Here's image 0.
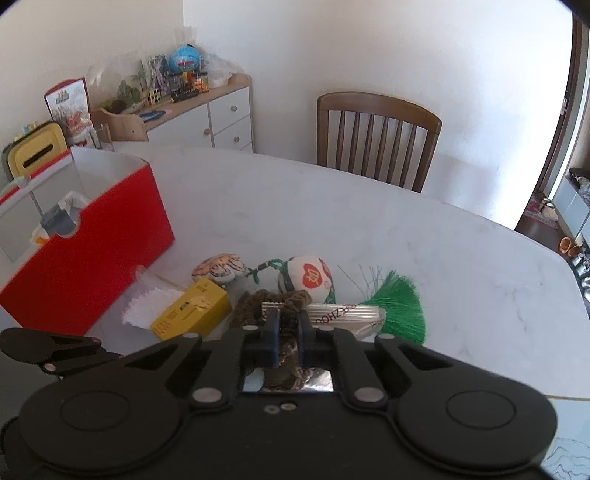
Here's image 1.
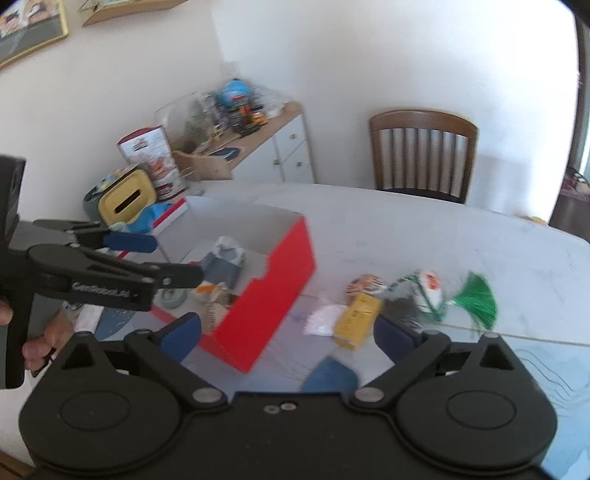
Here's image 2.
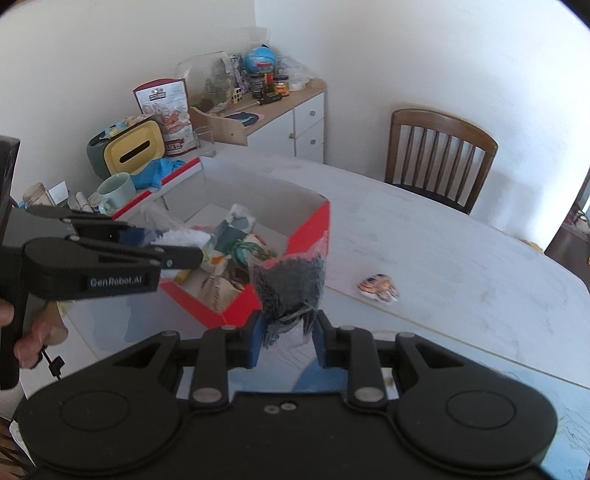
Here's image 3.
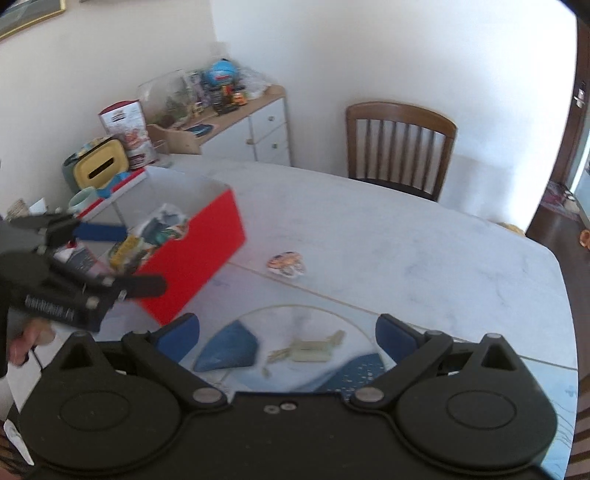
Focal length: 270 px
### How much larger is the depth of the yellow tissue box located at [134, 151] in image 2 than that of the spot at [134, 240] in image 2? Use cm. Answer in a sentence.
Compared with the spot at [134, 240] in image 2, the yellow tissue box located at [134, 151] in image 2 is farther from the lens by 39.3 centimetres.

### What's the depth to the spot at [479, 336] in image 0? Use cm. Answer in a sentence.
The camera is separated from the spot at [479, 336] in image 0 by 22.6 centimetres.

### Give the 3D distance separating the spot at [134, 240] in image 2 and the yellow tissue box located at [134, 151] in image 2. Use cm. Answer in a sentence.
The segment joining the spot at [134, 240] in image 2 and the yellow tissue box located at [134, 151] in image 2 has a length of 54.0 centimetres.

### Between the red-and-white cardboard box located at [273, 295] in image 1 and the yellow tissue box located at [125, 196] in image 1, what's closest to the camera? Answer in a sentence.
Looking at the red-and-white cardboard box located at [273, 295] in image 1 and the yellow tissue box located at [125, 196] in image 1, what sits nearer the lens is the red-and-white cardboard box.

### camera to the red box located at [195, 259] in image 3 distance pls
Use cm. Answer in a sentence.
The distance between the camera and the red box located at [195, 259] in image 3 comes out to 38.4 centimetres.

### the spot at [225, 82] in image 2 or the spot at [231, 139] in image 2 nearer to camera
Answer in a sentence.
Measured from the camera, the closer of the spot at [225, 82] in image 2 and the spot at [231, 139] in image 2 is the spot at [231, 139] in image 2.

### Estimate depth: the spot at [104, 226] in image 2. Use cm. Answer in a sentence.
The picture puts the spot at [104, 226] in image 2 at a depth of 19.1 centimetres.

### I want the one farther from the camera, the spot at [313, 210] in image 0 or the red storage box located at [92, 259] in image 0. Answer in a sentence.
Between the red storage box located at [92, 259] in image 0 and the spot at [313, 210] in image 0, the one that lies farther from the camera is the spot at [313, 210] in image 0.

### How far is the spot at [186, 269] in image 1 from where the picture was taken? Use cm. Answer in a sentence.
From where the picture was taken, the spot at [186, 269] in image 1 is about 18.9 centimetres away.

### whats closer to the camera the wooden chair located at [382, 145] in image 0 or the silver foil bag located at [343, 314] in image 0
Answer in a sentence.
Between the wooden chair located at [382, 145] in image 0 and the silver foil bag located at [343, 314] in image 0, the one that comes first in depth is the silver foil bag.

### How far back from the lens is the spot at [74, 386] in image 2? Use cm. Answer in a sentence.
The z-distance from the camera to the spot at [74, 386] in image 2 is 4.7 centimetres.

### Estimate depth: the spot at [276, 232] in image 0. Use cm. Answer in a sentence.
The spot at [276, 232] in image 0 has a depth from the camera of 34.0 centimetres.

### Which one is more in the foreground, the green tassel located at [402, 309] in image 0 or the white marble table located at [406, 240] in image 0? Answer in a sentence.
Of the green tassel located at [402, 309] in image 0 and the white marble table located at [406, 240] in image 0, the one in front from the camera's view is the green tassel.

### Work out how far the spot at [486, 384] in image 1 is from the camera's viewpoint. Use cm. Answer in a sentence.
Along the camera's viewing axis, the spot at [486, 384] in image 1 is 5.1 centimetres out.

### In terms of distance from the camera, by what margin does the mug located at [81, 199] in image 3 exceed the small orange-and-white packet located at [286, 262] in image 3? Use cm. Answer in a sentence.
Along the optical axis, the mug located at [81, 199] in image 3 lies beyond the small orange-and-white packet located at [286, 262] in image 3 by 18.5 centimetres.

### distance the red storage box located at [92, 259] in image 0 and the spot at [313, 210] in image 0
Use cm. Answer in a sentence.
Measured point to point, the red storage box located at [92, 259] in image 0 and the spot at [313, 210] in image 0 are 28.0 centimetres apart.

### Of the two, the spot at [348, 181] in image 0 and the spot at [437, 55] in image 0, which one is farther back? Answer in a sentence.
Measured from the camera, the farther of the spot at [348, 181] in image 0 and the spot at [437, 55] in image 0 is the spot at [437, 55] in image 0.

